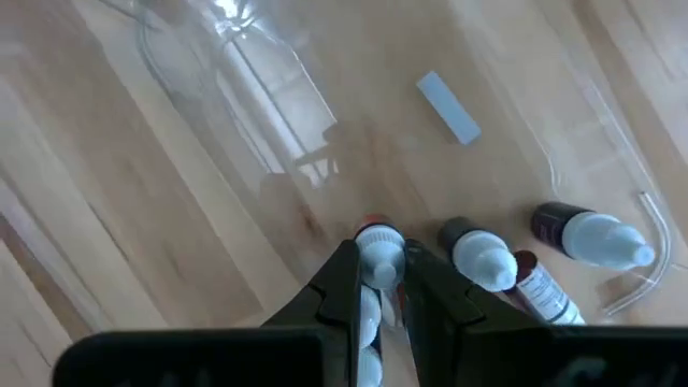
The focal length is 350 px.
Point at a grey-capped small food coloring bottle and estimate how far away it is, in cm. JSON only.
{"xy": [598, 241], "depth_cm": 11.5}
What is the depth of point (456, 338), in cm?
6.0
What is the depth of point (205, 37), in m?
0.147
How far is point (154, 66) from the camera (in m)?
0.149
